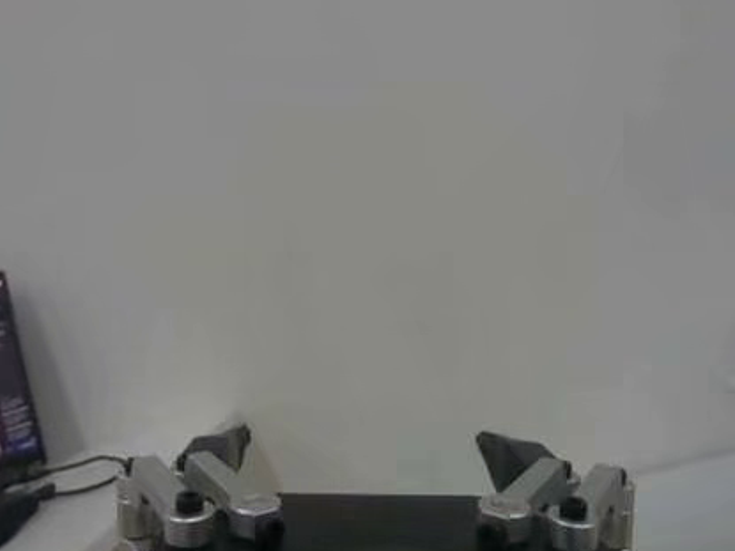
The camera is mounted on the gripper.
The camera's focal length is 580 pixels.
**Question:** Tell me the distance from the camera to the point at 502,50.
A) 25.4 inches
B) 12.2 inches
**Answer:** A

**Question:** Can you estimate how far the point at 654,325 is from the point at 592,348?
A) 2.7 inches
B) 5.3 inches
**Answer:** A

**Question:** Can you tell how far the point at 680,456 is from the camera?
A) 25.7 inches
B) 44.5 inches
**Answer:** A

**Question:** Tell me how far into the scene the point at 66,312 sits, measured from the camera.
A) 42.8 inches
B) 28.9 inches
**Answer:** B

